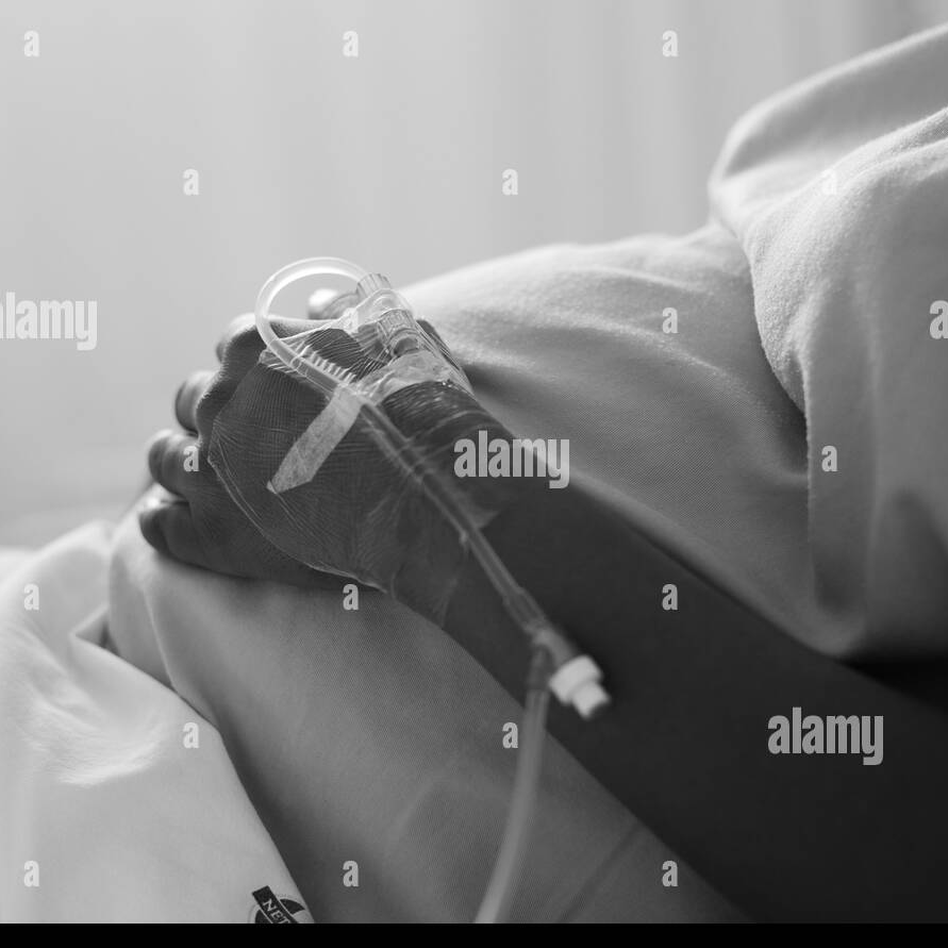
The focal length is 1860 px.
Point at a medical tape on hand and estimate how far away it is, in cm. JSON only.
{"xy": [350, 410], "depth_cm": 61.1}
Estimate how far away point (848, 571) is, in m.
0.61
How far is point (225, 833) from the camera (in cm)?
62.2
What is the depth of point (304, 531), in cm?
62.1
